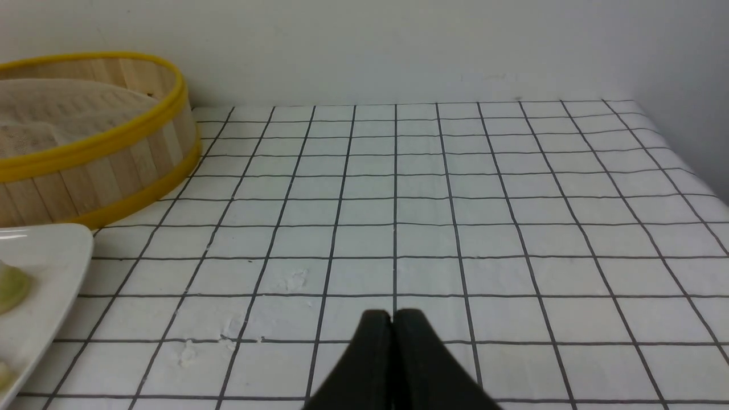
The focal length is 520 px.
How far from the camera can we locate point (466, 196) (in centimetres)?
47.1

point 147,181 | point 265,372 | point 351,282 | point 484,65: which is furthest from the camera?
point 484,65

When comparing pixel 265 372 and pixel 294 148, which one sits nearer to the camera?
pixel 265 372

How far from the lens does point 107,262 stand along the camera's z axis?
41.3 cm

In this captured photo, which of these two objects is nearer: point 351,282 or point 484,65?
point 351,282

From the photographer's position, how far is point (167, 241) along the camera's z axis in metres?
0.435

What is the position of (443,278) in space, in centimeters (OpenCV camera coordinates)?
(5.1, 4.8, 38.4)

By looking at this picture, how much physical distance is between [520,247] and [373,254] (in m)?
0.117

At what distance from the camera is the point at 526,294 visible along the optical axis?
368 mm

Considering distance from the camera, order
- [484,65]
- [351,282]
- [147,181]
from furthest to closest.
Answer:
[484,65] → [147,181] → [351,282]

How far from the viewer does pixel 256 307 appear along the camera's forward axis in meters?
0.369

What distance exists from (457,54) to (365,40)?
10.7cm

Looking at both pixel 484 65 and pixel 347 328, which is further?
pixel 484 65

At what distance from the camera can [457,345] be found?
33.4cm

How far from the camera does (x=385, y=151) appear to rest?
0.546 m

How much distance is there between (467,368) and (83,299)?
11.00 inches

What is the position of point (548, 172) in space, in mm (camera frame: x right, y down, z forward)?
(167, -41, 498)

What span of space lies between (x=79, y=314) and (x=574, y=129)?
50.0 cm

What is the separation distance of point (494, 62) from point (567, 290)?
32.8cm

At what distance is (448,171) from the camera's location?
508 millimetres

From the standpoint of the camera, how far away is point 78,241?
1.254 ft

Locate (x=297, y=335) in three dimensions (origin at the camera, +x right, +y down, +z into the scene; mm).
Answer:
(-52, 82, 347)

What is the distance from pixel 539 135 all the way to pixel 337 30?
25.2 cm
